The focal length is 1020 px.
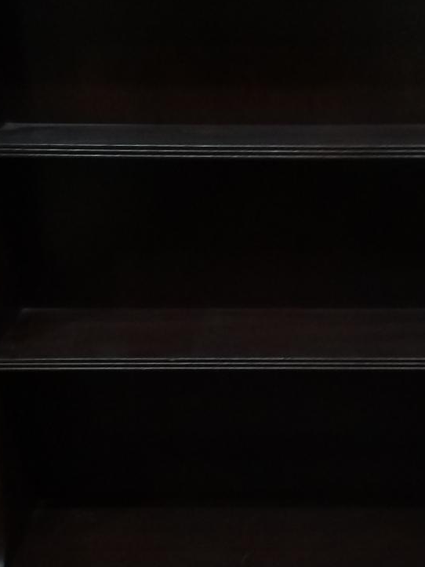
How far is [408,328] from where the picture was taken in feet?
5.86

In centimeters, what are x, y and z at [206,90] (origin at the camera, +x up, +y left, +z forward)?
(33, 1, 178)

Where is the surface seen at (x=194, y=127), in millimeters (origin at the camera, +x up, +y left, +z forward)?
(265, 31, 1743)

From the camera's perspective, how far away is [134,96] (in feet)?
5.84

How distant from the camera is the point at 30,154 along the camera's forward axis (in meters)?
1.59

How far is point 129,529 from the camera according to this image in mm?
1932

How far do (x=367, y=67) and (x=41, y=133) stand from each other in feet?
1.85

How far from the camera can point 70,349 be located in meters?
1.71

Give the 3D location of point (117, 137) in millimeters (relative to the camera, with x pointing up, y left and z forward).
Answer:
(233, 152, 1645)

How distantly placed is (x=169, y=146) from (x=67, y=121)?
0.92 ft

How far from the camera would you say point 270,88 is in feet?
5.80

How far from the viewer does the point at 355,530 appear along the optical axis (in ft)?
6.24

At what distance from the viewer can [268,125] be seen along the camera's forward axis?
177 centimetres

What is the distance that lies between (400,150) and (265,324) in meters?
0.43

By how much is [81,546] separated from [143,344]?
0.42 m

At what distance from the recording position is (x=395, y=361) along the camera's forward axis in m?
1.66

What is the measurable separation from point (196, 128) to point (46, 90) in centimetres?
27

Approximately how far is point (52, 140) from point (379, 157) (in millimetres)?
513
